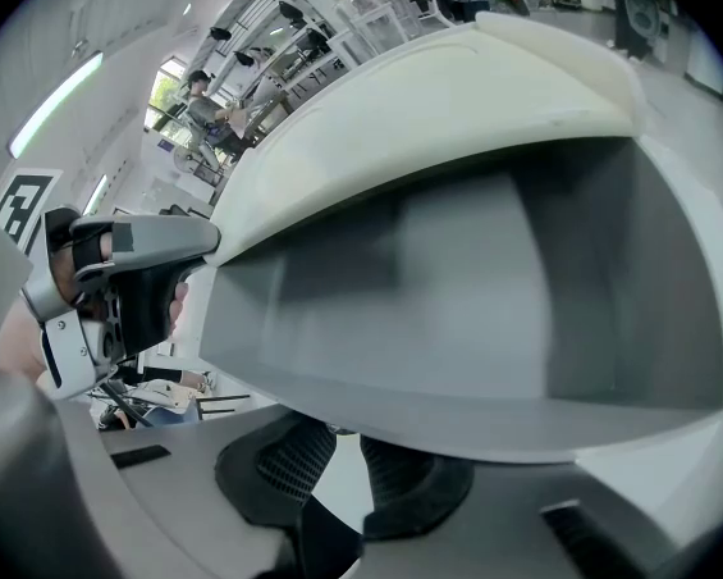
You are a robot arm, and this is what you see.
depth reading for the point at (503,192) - 10.0 centimetres
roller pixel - not found
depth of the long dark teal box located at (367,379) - not visible
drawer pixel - (449,293)
